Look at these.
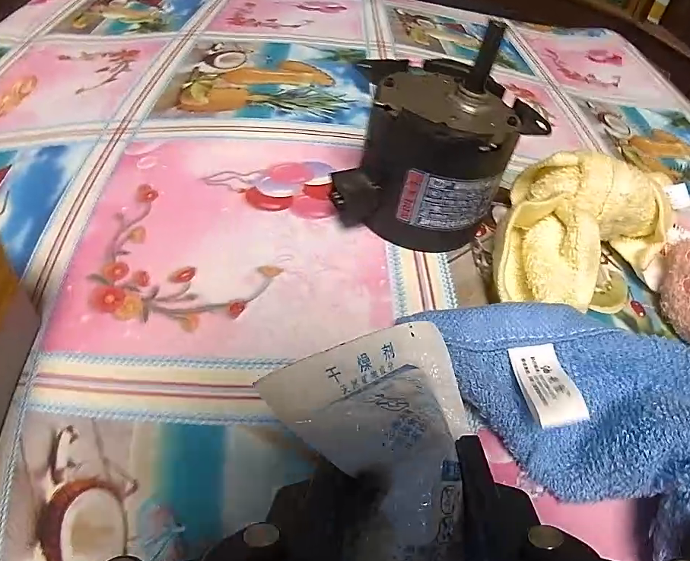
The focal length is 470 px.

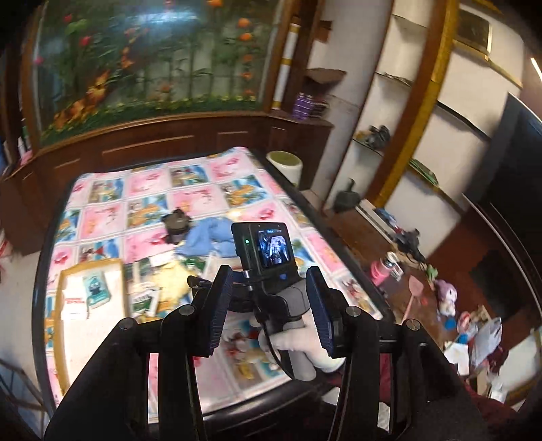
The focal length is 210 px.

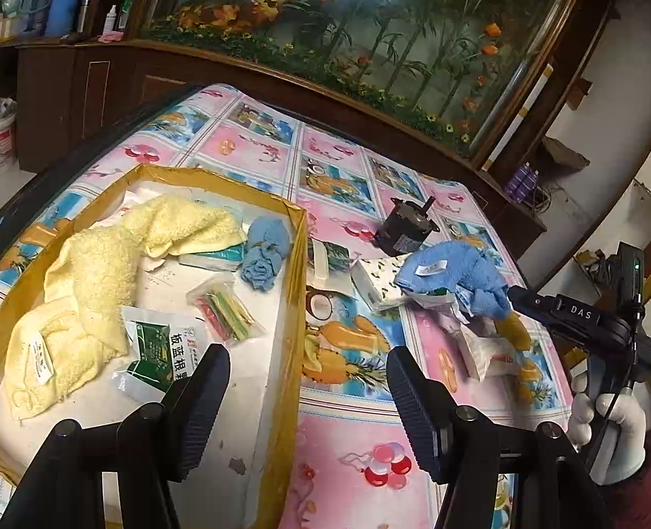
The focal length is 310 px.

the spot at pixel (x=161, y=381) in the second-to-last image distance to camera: 40 mm
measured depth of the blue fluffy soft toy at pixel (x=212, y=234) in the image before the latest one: 434 mm
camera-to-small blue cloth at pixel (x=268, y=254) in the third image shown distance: 247 mm
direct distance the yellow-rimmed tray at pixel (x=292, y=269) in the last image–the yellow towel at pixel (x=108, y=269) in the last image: 144 mm
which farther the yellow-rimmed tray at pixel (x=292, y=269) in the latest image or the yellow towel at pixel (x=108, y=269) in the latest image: The yellow-rimmed tray
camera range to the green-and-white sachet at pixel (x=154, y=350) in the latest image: 167 mm
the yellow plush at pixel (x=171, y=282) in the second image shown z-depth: 367 mm
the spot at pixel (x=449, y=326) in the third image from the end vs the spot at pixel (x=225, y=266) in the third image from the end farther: The spot at pixel (x=225, y=266) in the third image from the end
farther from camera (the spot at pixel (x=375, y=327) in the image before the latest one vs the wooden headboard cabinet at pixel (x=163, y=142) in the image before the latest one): The wooden headboard cabinet at pixel (x=163, y=142) in the image before the latest one
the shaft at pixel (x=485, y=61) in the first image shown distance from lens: 153 mm
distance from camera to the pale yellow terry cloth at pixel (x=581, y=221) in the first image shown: 172 mm
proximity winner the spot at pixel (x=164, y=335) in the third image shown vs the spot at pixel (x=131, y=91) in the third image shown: The spot at pixel (x=164, y=335) in the third image shown
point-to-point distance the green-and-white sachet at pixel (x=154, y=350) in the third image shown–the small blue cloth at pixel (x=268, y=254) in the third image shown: 117 mm
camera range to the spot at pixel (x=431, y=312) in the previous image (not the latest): 856 mm
